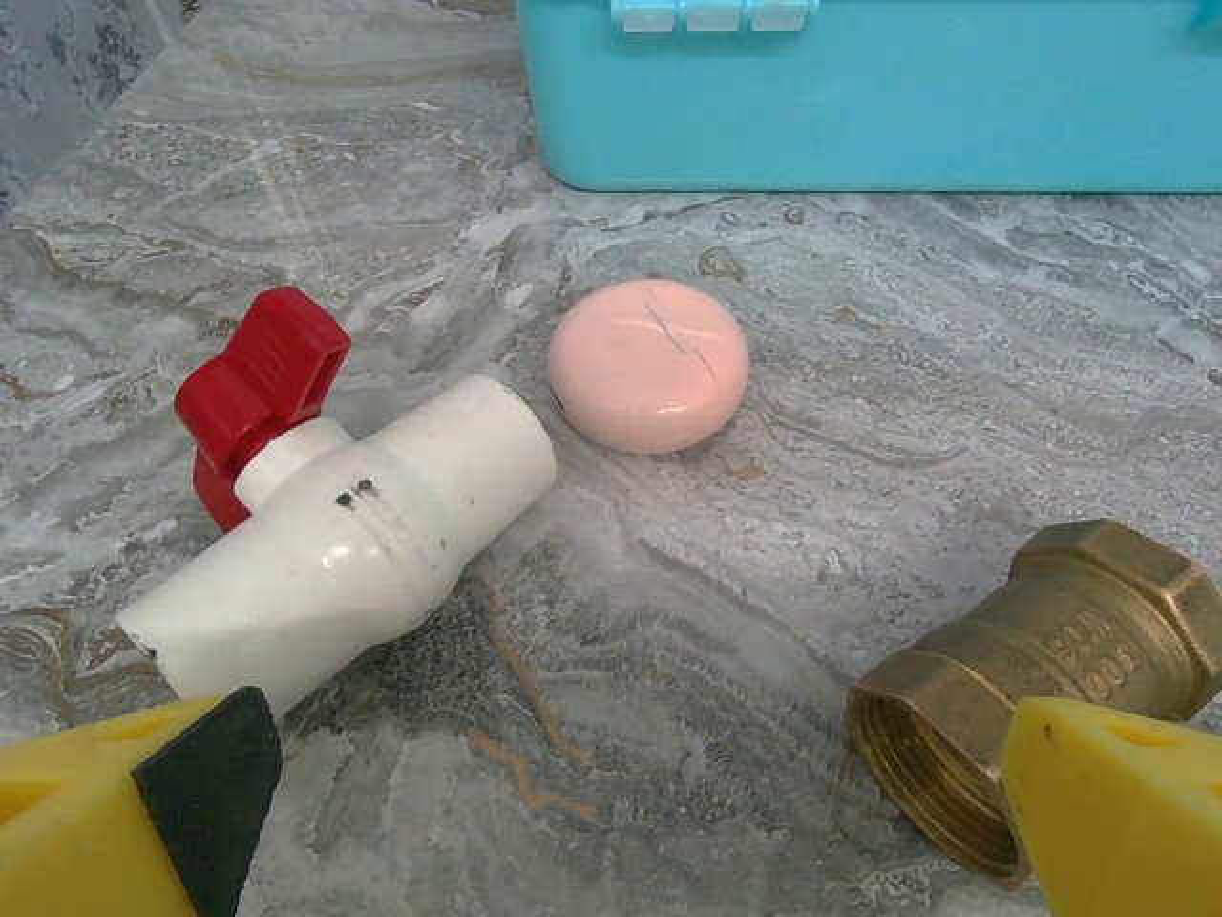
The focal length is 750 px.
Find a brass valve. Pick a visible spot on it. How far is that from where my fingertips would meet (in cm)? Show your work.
Where the fingertips would meet: pixel (630, 741), depth ~ 9.3 cm
Brass valve: pixel (1104, 619), depth ~ 12.1 cm
Forward = object depth - fingertip depth = 12.1 - 9.3 = 2.8 cm
Right of the fingertips ~ 7.8 cm
Down from the fingertips ~ -0.9 cm
Total distance = sqrt(forward**2 + right**2 + down**2) = sqrt(2.8**2 + 7.8**2 + (-0.9)**2) = 8.3 cm
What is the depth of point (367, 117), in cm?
27.5
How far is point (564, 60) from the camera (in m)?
0.207
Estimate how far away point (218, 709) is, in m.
0.085
